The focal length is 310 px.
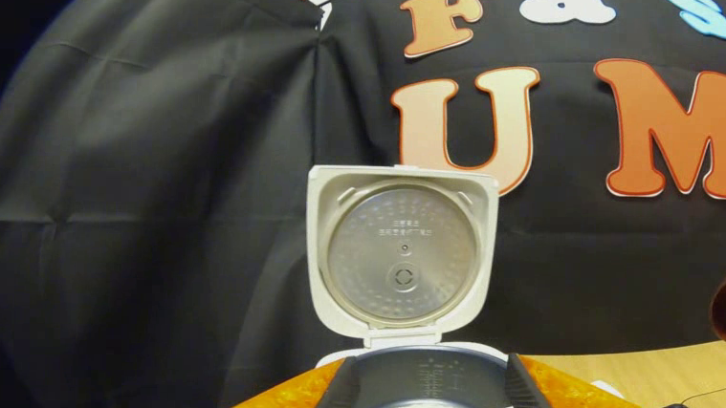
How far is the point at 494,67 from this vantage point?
1.695ft

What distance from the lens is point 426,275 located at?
359mm

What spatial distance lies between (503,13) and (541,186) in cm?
48.2

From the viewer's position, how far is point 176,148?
526 mm

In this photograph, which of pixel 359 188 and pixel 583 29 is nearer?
pixel 359 188

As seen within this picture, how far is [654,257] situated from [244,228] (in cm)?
82.1

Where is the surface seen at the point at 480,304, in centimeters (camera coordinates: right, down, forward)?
(15.1, 15.0, 36.0)

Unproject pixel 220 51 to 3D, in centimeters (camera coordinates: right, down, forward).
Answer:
(-37.5, -42.9, 61.6)

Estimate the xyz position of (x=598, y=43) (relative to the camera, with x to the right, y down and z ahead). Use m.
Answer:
(0.415, -0.373, 0.380)

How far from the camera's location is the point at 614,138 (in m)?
0.368

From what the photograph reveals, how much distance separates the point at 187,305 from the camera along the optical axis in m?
0.520

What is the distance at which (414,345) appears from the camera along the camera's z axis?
0.349 metres

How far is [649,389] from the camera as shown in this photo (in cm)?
24.0

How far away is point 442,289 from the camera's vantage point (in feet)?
1.190

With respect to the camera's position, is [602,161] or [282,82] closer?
[602,161]

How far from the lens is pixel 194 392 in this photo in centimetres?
46.8

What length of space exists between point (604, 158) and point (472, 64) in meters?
0.343

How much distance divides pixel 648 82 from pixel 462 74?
0.372 meters

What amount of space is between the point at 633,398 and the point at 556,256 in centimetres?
33.2

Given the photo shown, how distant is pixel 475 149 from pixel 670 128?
1.204ft

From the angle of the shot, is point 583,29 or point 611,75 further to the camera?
point 583,29

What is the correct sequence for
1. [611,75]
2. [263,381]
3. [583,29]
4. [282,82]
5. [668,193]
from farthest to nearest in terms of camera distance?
[282,82]
[263,381]
[583,29]
[611,75]
[668,193]

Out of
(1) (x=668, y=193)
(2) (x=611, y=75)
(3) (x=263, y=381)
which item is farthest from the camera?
(3) (x=263, y=381)
